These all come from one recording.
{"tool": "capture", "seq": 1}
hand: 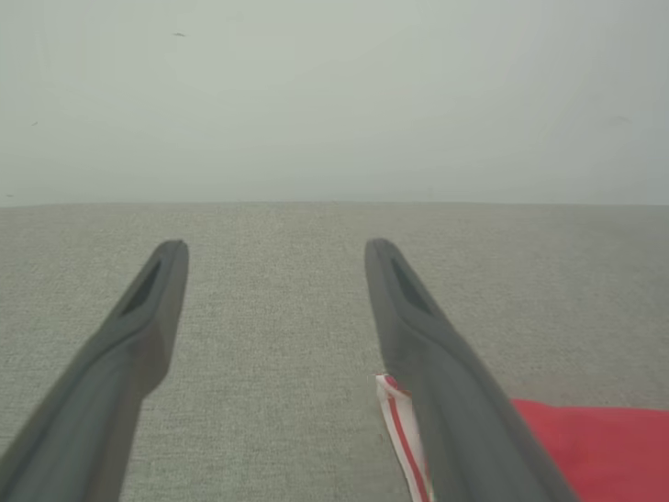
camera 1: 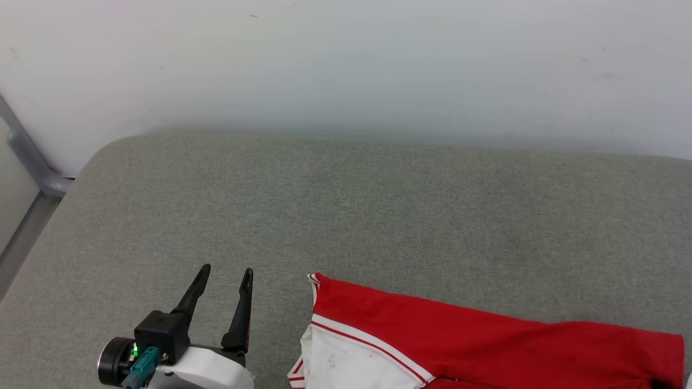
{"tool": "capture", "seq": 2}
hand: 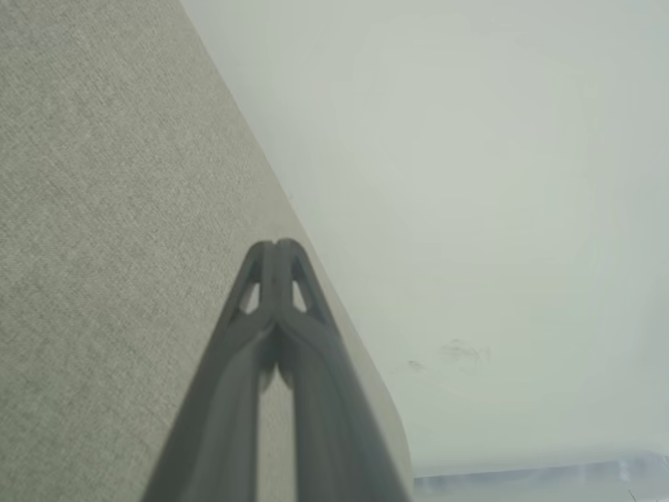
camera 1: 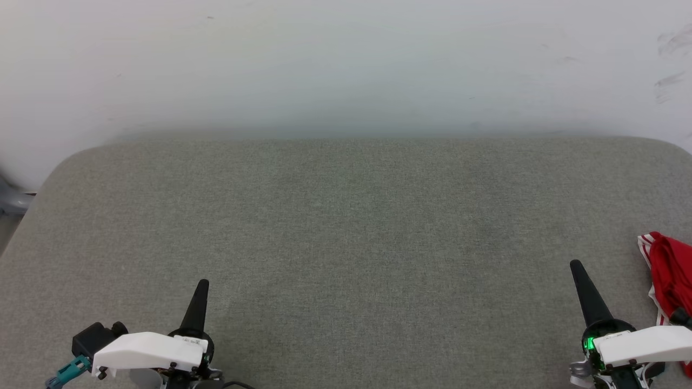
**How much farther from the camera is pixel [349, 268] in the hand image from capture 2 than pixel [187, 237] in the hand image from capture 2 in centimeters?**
Pixel [349, 268] in the hand image from capture 2 is more remote from the camera than pixel [187, 237] in the hand image from capture 2 by 53.3 centimeters.

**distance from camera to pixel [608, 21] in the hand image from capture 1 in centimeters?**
The range from the camera to pixel [608, 21] in the hand image from capture 1 is 62.5 centimeters.

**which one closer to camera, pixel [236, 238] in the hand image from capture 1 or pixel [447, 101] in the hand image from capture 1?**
Of pixel [236, 238] in the hand image from capture 1 and pixel [447, 101] in the hand image from capture 1, the one in front from the camera's view is pixel [236, 238] in the hand image from capture 1.

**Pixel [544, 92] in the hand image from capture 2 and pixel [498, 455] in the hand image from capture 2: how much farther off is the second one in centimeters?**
The camera's distance to pixel [498, 455] in the hand image from capture 2 is greater than its distance to pixel [544, 92] in the hand image from capture 2 by 57.2 centimeters.

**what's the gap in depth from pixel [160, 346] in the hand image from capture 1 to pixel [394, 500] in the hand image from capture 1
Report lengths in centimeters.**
Subtracting the depth of pixel [160, 346] in the hand image from capture 1 from that of pixel [394, 500] in the hand image from capture 1 gives 15.3 centimeters.

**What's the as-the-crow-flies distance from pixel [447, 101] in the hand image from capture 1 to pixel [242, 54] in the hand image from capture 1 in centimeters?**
The direct distance between pixel [447, 101] in the hand image from capture 1 and pixel [242, 54] in the hand image from capture 1 works out to 29.7 centimeters.

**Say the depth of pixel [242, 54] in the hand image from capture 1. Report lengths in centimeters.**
The distance from the camera to pixel [242, 54] in the hand image from capture 1 is 57.4 centimeters.

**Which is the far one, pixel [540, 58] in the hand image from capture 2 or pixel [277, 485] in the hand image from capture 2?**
Between pixel [540, 58] in the hand image from capture 2 and pixel [277, 485] in the hand image from capture 2, the greater distance from the camera belongs to pixel [540, 58] in the hand image from capture 2.

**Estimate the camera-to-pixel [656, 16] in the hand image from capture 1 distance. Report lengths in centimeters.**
Pixel [656, 16] in the hand image from capture 1 sits 63.1 centimeters from the camera.

